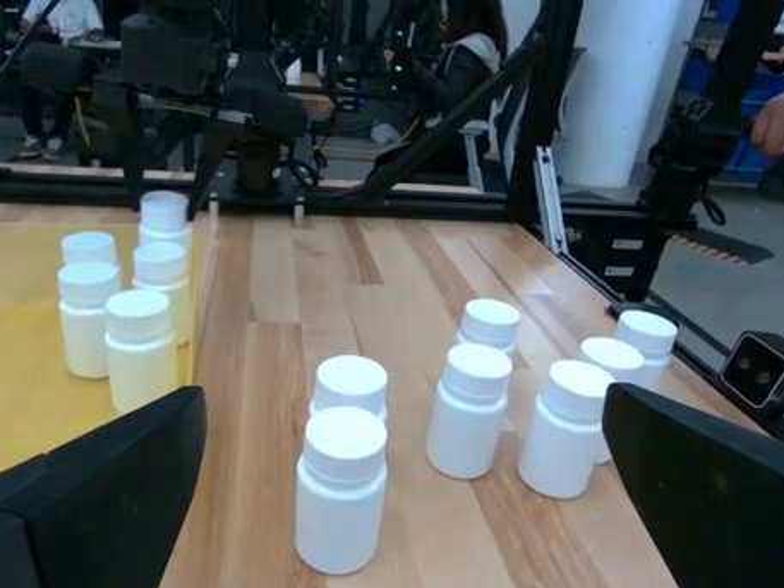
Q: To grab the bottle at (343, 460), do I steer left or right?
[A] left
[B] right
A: [A]
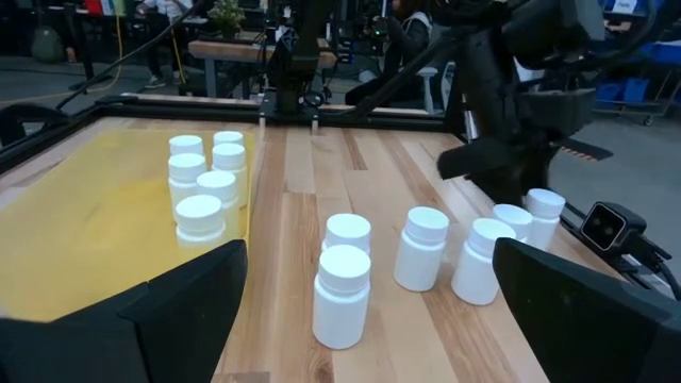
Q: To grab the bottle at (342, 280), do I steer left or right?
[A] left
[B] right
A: [A]
